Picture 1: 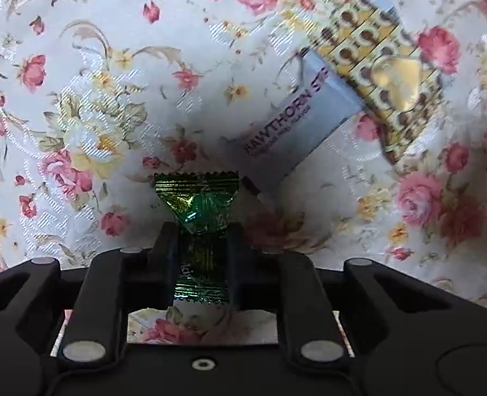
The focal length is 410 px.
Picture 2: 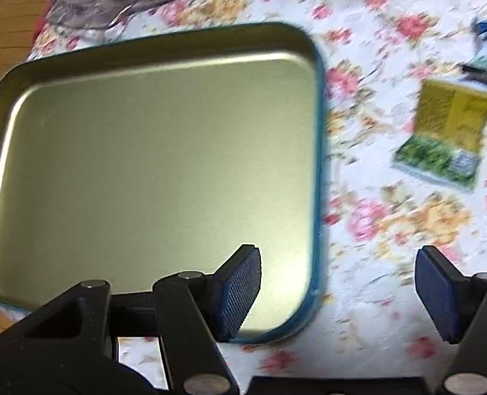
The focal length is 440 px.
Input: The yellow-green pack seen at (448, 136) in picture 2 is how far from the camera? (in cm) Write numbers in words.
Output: twenty-three centimetres
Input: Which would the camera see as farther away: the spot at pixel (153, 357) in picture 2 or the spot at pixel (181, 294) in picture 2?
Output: the spot at pixel (153, 357) in picture 2
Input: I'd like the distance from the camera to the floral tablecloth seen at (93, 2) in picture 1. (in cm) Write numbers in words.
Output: sixteen centimetres
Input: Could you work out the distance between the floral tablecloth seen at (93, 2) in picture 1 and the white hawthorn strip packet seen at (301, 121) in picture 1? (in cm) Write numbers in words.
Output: eleven centimetres
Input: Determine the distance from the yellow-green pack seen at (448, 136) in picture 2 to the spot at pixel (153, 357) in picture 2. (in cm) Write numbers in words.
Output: twenty-two centimetres
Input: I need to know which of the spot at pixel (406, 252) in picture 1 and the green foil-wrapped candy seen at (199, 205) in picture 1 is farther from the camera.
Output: the spot at pixel (406, 252) in picture 1
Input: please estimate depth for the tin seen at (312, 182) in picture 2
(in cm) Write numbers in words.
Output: twenty-six centimetres
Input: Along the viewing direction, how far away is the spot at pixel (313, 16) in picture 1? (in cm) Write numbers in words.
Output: sixteen centimetres
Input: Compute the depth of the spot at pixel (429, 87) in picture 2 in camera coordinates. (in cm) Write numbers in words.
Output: twenty-five centimetres
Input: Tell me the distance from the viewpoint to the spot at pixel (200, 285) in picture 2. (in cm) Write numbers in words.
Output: ten centimetres
